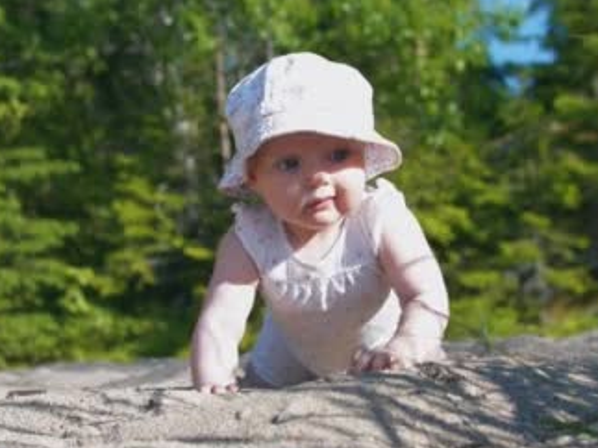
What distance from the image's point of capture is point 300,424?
6.10ft

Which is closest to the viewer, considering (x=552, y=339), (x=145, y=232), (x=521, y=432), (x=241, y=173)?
(x=521, y=432)

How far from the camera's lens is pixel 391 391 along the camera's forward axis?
199 cm

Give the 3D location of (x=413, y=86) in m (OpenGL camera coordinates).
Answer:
(0.92, 1.10, -9.64)

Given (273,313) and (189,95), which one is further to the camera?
(189,95)

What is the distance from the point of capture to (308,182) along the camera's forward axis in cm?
287

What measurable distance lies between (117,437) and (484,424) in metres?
0.61

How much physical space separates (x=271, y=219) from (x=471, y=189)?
758 cm

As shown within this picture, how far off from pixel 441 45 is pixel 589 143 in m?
2.09

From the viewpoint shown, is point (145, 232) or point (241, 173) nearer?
point (241, 173)

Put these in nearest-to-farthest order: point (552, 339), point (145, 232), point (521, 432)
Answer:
point (521, 432)
point (552, 339)
point (145, 232)

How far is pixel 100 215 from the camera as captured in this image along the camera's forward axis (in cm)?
986

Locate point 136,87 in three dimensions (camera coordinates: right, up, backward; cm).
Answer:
(-145, 121, -1066)

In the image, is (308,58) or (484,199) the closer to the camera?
(308,58)

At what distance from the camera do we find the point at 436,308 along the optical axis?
9.05ft

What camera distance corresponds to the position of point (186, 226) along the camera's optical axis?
32.2ft

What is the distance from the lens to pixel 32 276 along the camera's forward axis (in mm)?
9005

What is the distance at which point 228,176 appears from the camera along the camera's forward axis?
9.68 feet

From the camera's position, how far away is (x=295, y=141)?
2830mm

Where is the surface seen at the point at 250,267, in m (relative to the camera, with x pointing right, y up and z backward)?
(-0.12, -0.11, -3.04)

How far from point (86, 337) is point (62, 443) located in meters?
7.32

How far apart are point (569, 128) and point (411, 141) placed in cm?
194

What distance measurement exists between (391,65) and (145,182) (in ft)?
7.35
